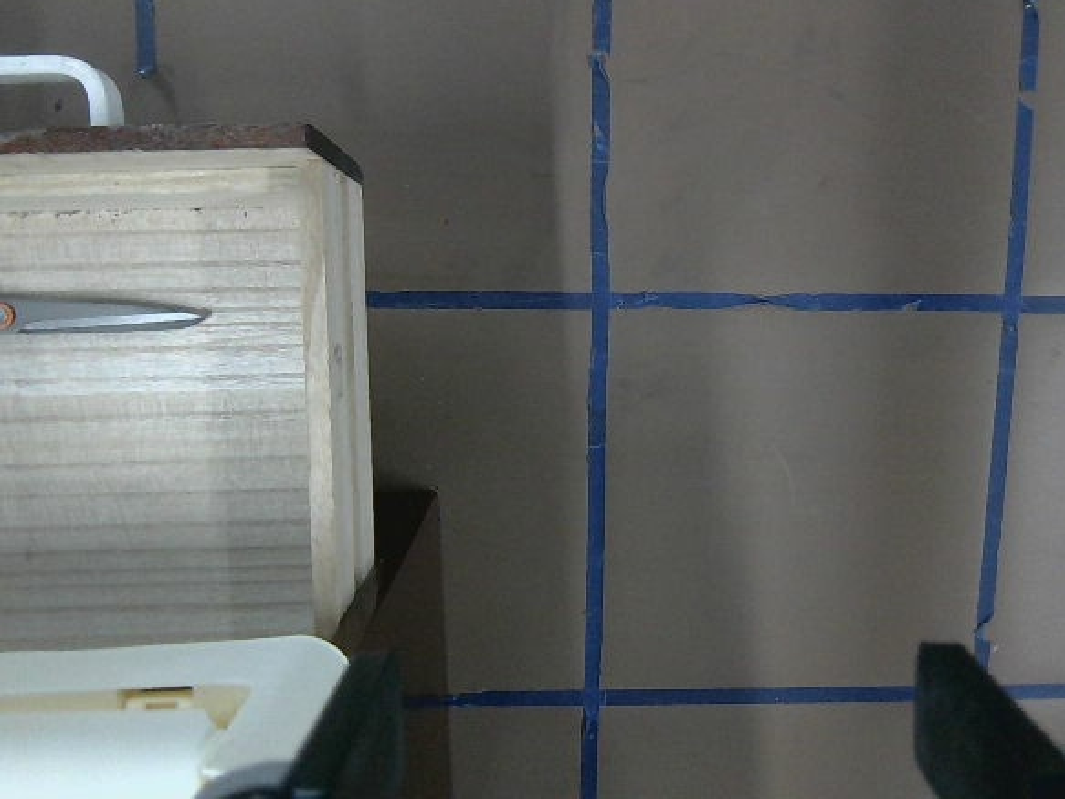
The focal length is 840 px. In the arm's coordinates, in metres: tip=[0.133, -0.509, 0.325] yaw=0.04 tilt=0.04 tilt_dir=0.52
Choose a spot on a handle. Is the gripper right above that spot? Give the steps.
Handle: at (19, 68)
Spot straight below the gripper: (594, 417)
Error right in the picture ≈ -0.225 m
Error up in the picture ≈ 0.163 m
Picture right, in the arm's axes = (cos(yaw), sin(yaw)) = (cos(0.04), sin(0.04)) = (0.999, 0.040)
Picture up, in the arm's axes = (-sin(yaw), cos(yaw)) = (-0.040, 0.999)
Move = error right * picture right + error up * picture up = -0.225 * (0.999, 0.040) + 0.163 * (-0.040, 0.999) = (-0.231, 0.154) m
Goal = tip + move = (0.133, -0.509) + (-0.231, 0.154) = (-0.098, -0.355) m
Distance to move = sqrt((-0.231)^2 + 0.154^2) = 0.278 m
Lined up (within 0.02 m)? 0.278 >= 0.02, so no
